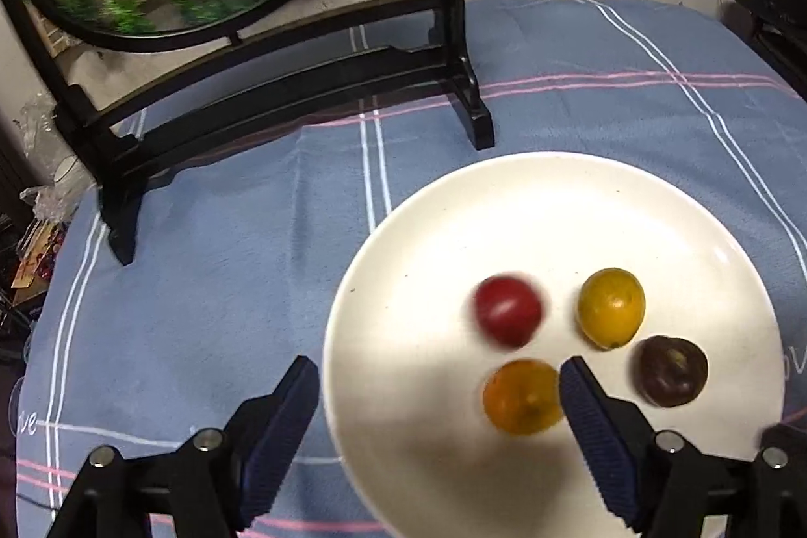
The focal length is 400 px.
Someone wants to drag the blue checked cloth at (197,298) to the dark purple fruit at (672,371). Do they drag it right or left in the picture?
Right.
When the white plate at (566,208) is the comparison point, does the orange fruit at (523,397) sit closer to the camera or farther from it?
Closer.
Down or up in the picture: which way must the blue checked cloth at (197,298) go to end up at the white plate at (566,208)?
Up.
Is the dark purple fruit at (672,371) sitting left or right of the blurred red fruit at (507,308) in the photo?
Right.
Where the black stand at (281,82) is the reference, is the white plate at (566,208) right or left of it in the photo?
Right.
